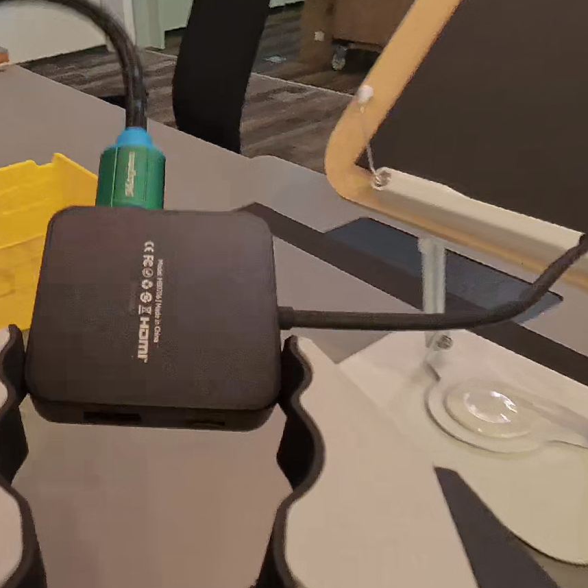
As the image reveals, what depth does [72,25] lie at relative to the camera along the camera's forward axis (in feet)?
16.391

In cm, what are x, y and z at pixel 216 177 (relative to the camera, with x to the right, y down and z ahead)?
(-12.8, -17.7, 90.1)

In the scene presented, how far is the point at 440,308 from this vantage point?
0.498 meters

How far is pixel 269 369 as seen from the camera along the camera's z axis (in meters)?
0.133

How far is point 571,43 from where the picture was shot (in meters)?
0.392

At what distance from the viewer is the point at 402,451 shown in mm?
97

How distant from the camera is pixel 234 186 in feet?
2.846

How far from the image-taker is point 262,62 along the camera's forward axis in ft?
15.423

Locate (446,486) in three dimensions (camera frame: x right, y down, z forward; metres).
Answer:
(0.023, 0.031, 0.091)

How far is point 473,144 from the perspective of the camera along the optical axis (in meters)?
0.394

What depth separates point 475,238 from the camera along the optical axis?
37.7 cm
